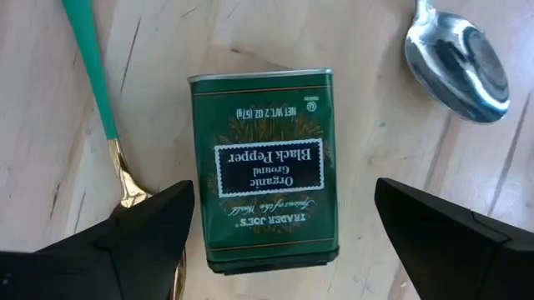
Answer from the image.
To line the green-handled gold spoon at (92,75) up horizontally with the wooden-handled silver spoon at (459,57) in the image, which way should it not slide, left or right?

left

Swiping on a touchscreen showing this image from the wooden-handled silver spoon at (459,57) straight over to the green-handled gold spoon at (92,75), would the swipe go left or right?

left

